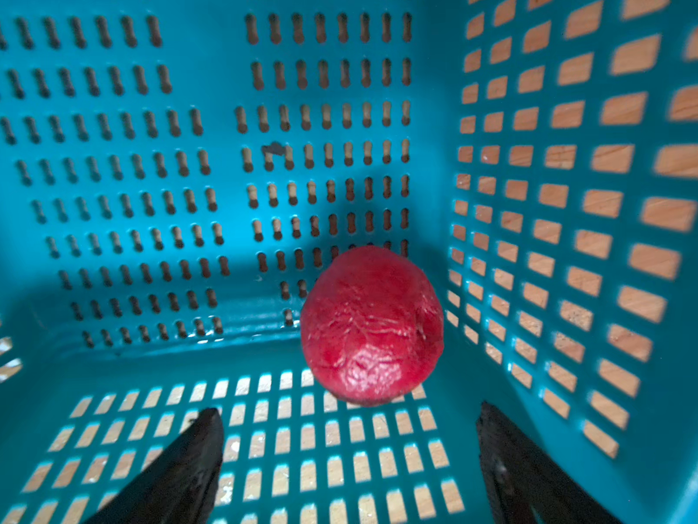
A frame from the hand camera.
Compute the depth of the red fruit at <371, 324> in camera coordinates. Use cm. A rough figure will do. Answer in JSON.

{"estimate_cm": 10}

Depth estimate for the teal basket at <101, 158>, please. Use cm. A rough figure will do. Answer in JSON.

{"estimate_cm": 12}

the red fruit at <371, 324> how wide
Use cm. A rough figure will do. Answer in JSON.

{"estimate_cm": 6}

